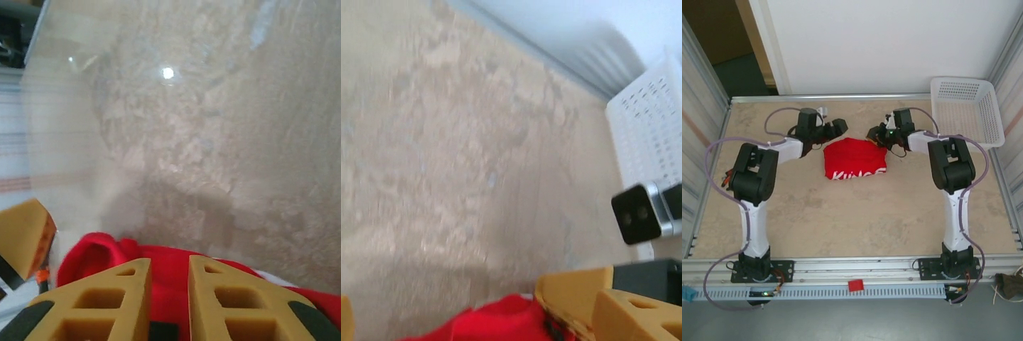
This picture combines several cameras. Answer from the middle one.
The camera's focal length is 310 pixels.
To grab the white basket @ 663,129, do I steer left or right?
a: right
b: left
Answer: a
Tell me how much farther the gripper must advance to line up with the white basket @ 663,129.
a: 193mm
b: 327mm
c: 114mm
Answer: b
